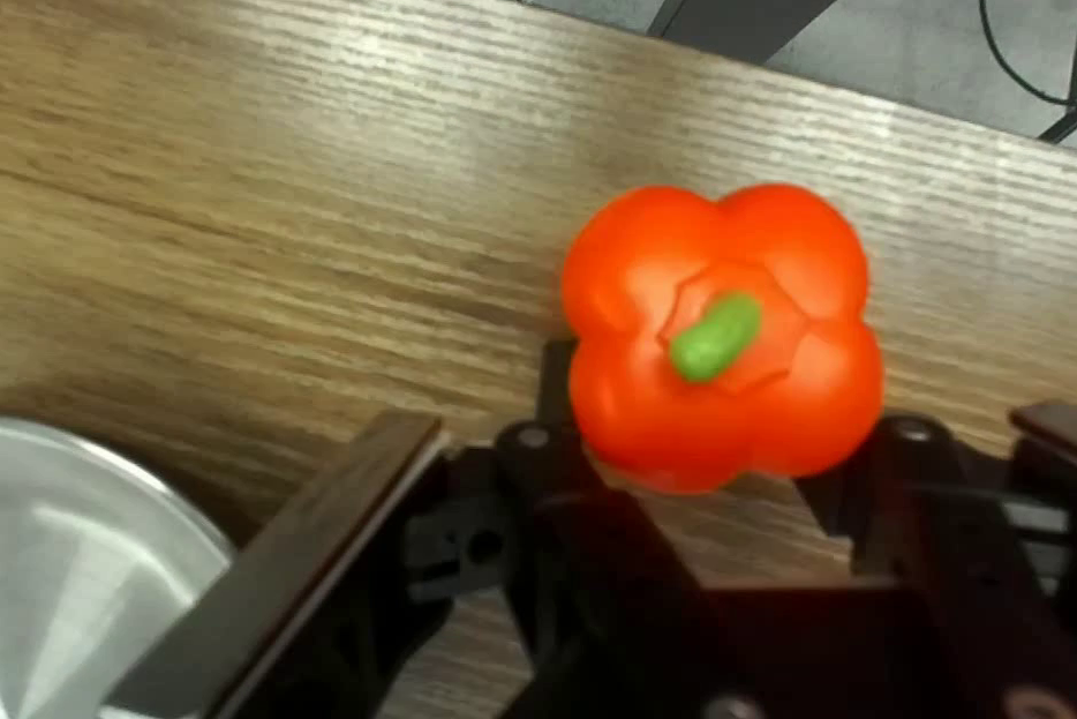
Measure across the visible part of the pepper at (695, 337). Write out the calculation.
True size ≈ 4.2 cm
Endpoints: (576, 348), (866, 323)
Apparent size = √((866 - 576)² + (348 - 323)²) = 291 px
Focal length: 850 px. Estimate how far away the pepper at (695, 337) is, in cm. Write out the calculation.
Depth = focal length · true size / apparent size = 850 · 4.2 / 291 = 12.3 cm
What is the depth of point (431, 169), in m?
0.17
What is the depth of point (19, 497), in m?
0.17
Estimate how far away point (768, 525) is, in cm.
17.7
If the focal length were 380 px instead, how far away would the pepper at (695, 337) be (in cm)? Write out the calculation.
Depth = focal length · true size / apparent size = 380 · 4.2 / 291 = 5.5 cm
